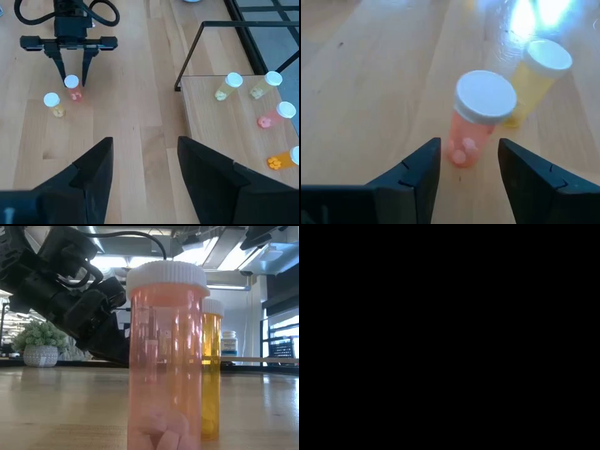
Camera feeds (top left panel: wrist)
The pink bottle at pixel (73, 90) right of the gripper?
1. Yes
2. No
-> 2. No
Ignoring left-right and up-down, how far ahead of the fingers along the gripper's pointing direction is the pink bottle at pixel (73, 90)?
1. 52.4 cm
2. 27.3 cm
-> 2. 27.3 cm
